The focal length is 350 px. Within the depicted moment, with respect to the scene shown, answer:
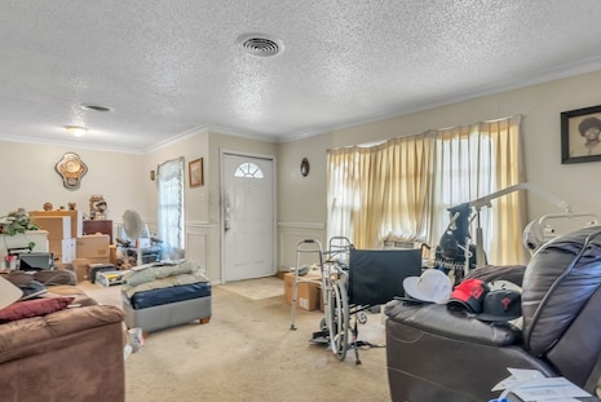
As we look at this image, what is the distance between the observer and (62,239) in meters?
5.53

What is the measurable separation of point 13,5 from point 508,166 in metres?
3.90

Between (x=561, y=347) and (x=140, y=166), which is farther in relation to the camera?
(x=140, y=166)

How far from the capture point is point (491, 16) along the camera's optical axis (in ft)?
7.01

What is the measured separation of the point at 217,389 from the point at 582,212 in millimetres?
3184

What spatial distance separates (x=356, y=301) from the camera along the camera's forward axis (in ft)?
8.77

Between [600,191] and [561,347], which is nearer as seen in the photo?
[561,347]

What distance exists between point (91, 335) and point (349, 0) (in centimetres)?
235

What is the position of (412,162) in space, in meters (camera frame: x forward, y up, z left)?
(3.98, 0.45, -1.34)

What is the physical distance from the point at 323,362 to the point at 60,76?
3.47m

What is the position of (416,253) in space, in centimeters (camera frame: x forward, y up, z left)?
(272, -43, -95)

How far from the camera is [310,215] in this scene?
17.9ft

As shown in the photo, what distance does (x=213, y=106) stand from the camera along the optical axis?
4287mm

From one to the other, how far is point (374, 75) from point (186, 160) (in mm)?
3778

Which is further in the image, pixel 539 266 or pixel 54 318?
pixel 54 318

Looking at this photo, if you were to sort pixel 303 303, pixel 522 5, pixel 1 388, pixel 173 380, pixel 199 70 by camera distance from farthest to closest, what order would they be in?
pixel 303 303 > pixel 199 70 > pixel 173 380 > pixel 522 5 > pixel 1 388

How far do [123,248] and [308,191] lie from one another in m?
3.47

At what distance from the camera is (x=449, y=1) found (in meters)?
2.02

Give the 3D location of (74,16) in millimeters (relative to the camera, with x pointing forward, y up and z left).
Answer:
(2366, 1162, 1408)

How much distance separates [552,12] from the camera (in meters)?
2.07

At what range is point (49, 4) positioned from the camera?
7.36ft

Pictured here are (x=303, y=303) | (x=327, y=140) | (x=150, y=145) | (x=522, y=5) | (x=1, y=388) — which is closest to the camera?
(x=1, y=388)

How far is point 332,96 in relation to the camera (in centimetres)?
378
